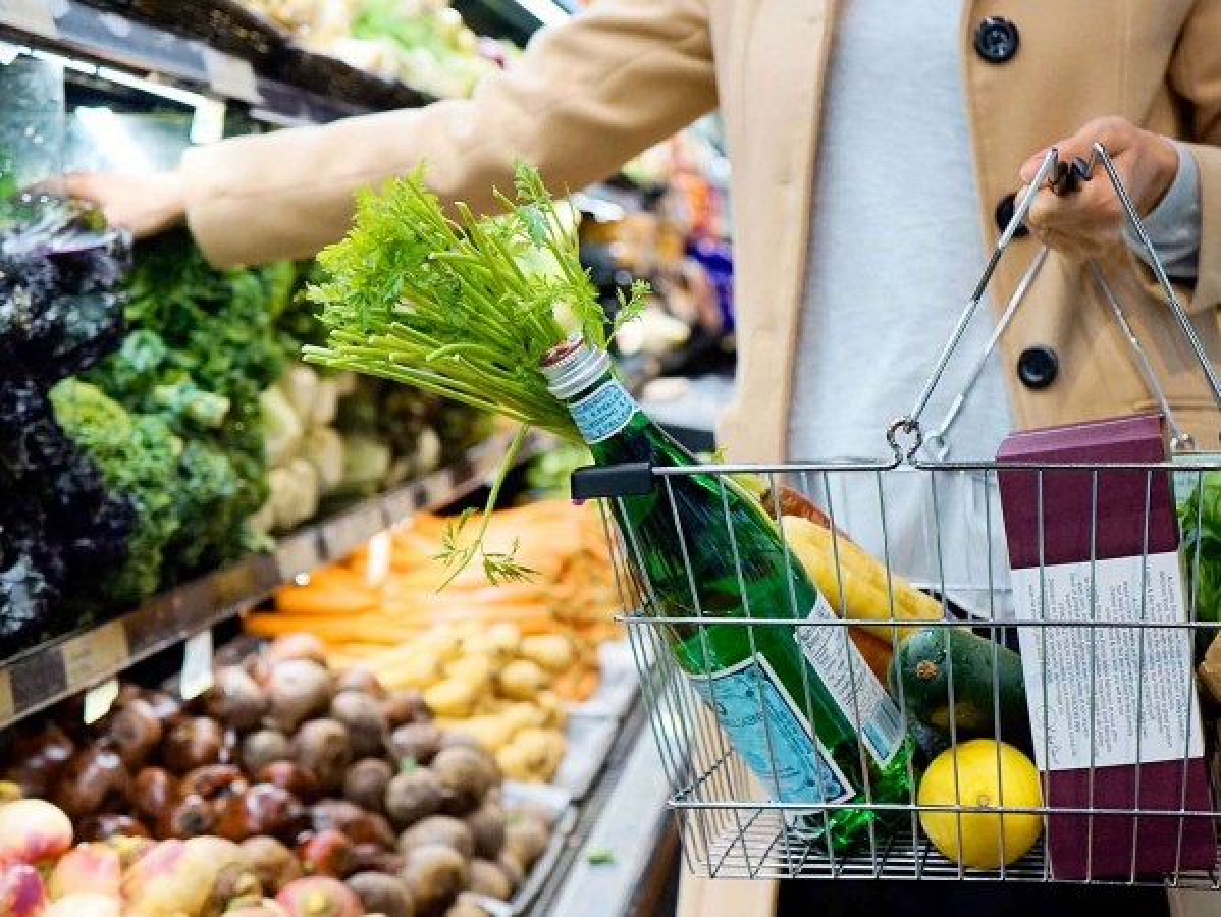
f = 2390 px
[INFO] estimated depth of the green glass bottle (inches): 47.8
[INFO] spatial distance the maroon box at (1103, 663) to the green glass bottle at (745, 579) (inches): 7.5
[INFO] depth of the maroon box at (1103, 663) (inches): 44.1
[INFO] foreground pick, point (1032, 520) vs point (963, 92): point (1032, 520)
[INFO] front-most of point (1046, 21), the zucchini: zucchini
